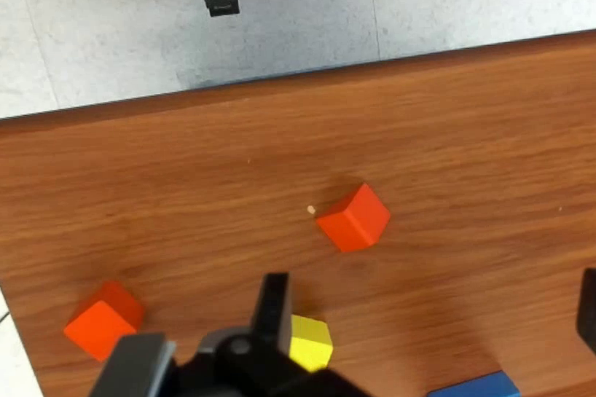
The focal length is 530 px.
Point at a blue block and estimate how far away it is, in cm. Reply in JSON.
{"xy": [474, 391], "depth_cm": 38.2}
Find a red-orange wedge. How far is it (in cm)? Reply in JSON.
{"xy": [354, 218], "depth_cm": 30.9}
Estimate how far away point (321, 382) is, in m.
0.095
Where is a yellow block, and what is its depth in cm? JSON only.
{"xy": [312, 343], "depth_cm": 32.5}
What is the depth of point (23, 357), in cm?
109.3
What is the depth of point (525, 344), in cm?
39.1
